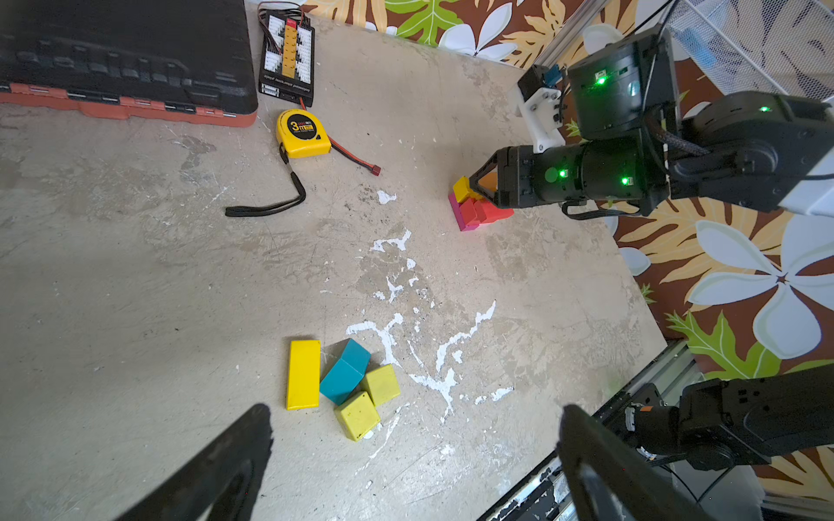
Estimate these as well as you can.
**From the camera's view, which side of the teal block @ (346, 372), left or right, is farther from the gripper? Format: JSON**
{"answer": "left"}

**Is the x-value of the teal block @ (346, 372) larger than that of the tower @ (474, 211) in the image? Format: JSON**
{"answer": "no"}

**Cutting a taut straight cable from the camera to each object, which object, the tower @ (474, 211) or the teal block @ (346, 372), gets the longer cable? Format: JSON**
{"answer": "the tower"}

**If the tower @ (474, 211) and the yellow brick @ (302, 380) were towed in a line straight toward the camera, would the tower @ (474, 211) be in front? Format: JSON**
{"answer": "no"}

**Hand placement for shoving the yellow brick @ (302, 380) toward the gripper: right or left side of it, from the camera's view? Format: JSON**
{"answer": "left"}

